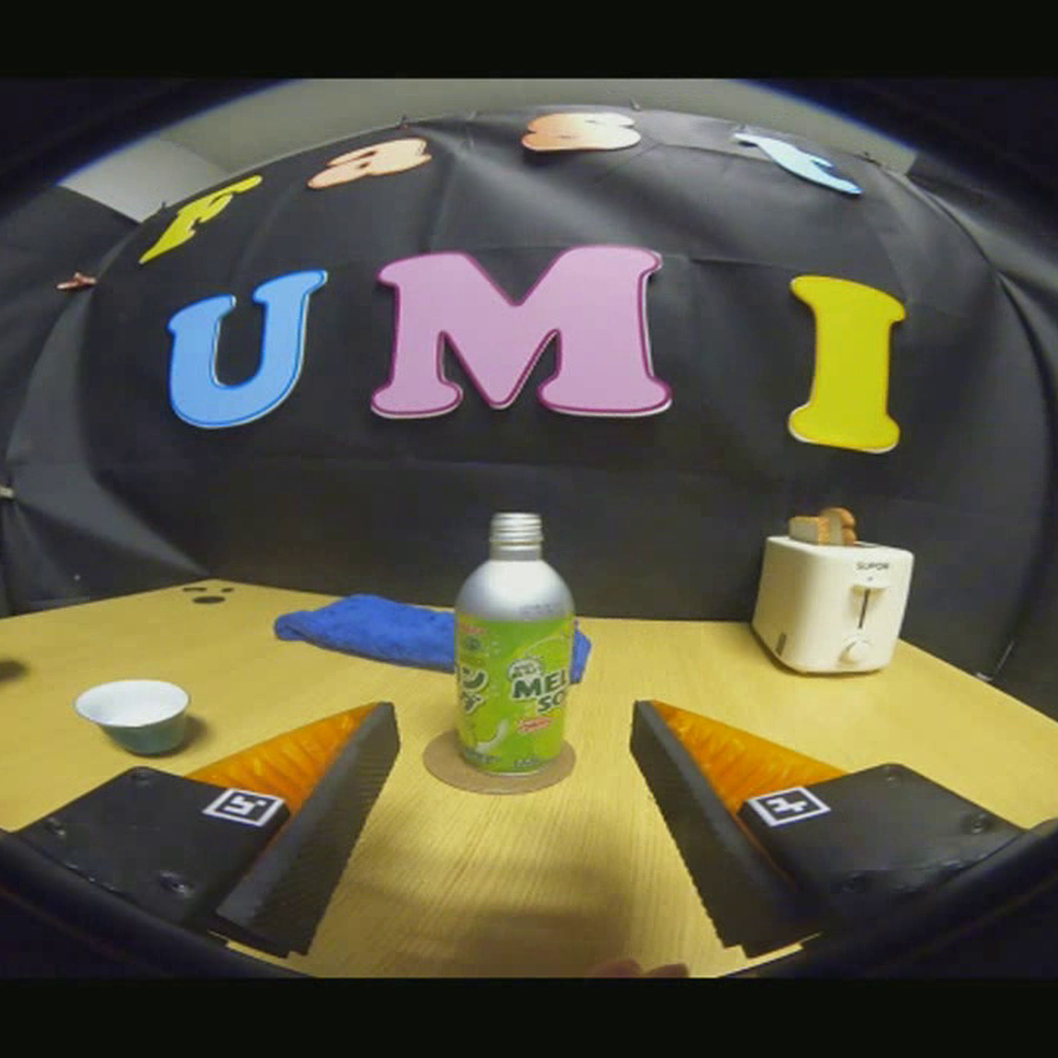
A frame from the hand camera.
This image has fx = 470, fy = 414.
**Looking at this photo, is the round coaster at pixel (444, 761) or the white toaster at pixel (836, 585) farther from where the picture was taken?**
the white toaster

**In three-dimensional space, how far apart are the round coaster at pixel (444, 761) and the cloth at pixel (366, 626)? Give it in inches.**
~10.3 in

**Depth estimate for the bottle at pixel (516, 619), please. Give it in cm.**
~23.3 cm

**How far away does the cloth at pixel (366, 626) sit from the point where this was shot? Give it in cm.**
~49.7 cm

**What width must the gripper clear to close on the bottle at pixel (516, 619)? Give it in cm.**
~6.3 cm

